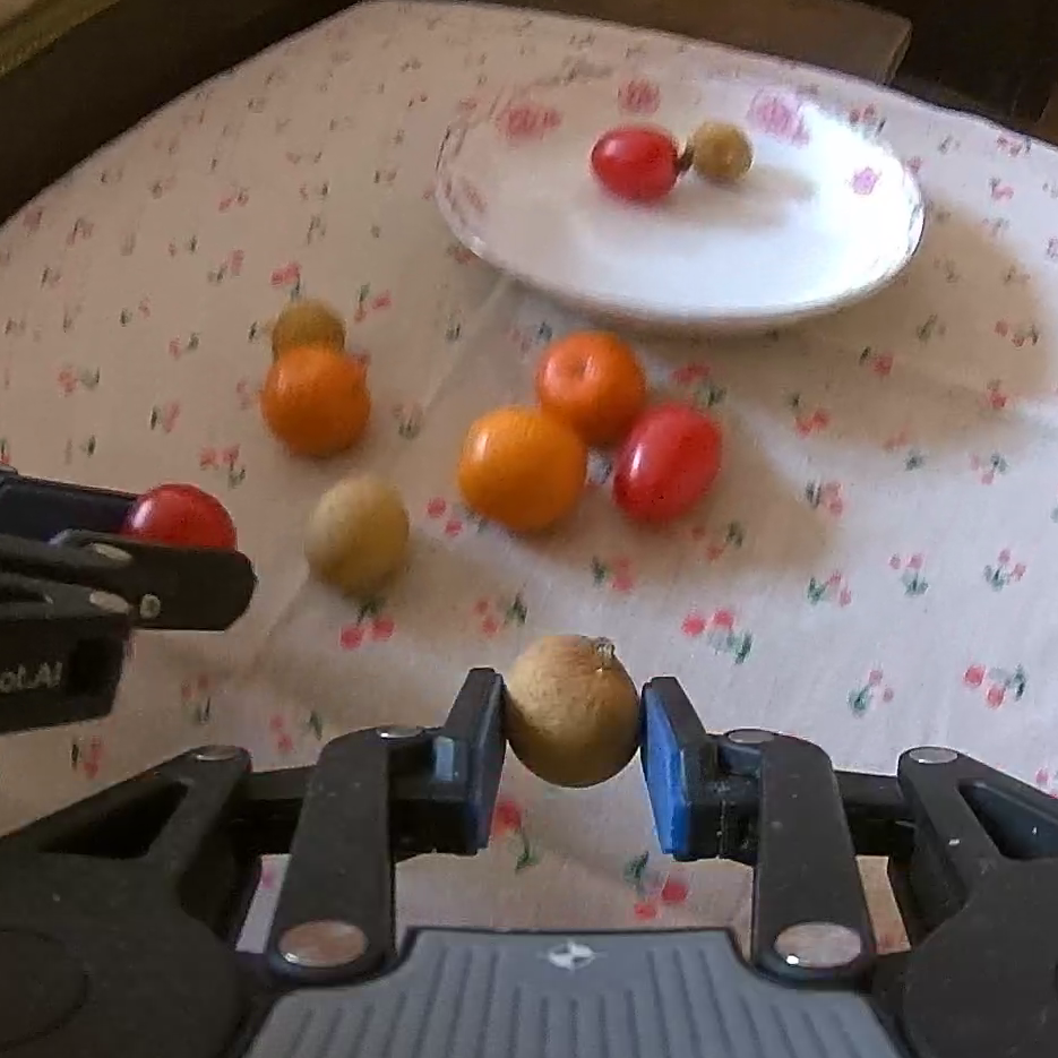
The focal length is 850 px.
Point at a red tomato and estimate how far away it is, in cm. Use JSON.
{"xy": [671, 455], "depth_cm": 22.9}
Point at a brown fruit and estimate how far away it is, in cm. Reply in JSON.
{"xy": [570, 695], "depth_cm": 13.6}
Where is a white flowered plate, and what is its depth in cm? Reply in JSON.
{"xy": [828, 215], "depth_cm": 31.9}
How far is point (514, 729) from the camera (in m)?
0.14
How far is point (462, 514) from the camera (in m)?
0.24
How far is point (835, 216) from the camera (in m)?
0.32
